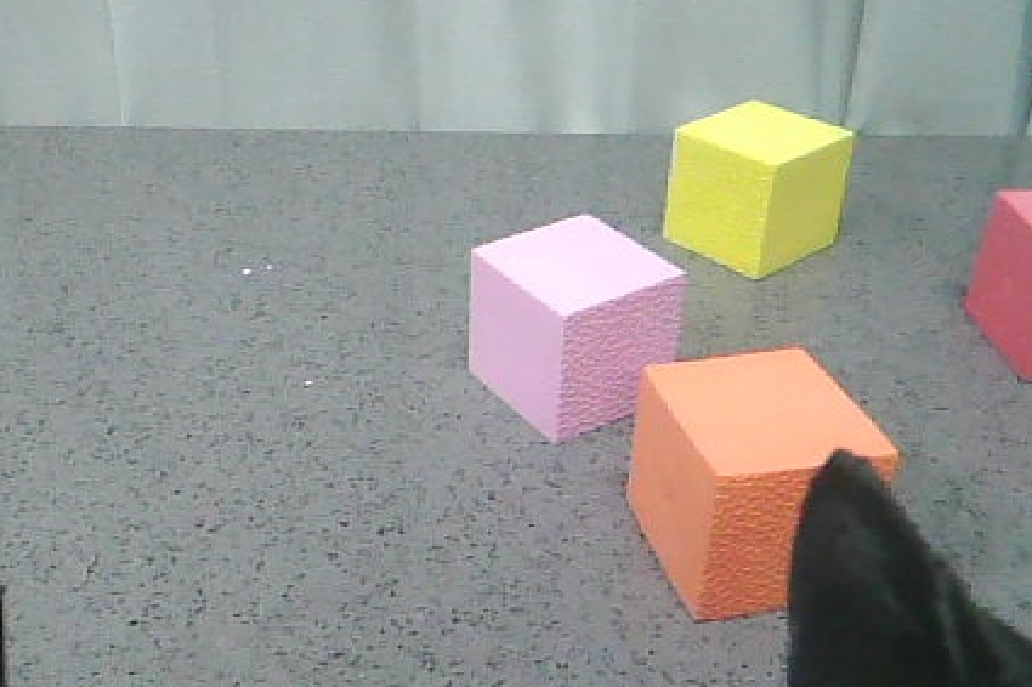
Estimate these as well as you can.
The top block near (x=756, y=175) — how wide is it in reality? I'd estimate 84 millimetres.
How far is the orange foam cube near (x=734, y=430) from the top block near (x=756, y=175)? Roughly 216 millimetres in a straight line.
Which is the more faraway one, the top block near (x=756, y=175) or the orange foam cube? The top block is further.
